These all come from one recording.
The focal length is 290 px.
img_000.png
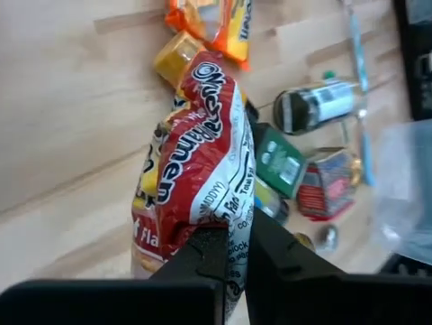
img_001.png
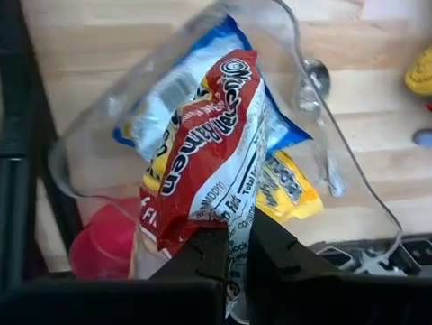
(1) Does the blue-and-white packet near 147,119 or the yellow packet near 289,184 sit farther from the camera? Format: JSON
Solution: {"estimate": "yellow packet"}
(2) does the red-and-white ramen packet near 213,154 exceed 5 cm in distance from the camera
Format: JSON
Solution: {"estimate": true}
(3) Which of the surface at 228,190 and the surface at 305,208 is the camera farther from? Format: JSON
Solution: {"estimate": "surface at 305,208"}
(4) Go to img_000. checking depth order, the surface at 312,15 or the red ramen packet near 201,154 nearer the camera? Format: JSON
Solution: {"estimate": "red ramen packet near 201,154"}
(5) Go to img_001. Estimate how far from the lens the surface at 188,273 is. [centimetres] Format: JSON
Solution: {"estimate_cm": 6.0}
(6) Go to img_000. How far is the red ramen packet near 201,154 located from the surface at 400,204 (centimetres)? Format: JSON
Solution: {"estimate_cm": 59.8}
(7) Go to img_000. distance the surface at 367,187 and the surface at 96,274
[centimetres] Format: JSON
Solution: {"estimate_cm": 46.0}
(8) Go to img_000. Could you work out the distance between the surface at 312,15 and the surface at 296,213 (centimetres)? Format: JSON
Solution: {"estimate_cm": 27.9}
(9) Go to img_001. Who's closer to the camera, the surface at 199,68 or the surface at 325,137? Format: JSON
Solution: {"estimate": "surface at 199,68"}
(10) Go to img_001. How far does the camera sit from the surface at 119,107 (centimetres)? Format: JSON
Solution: {"estimate_cm": 27.0}
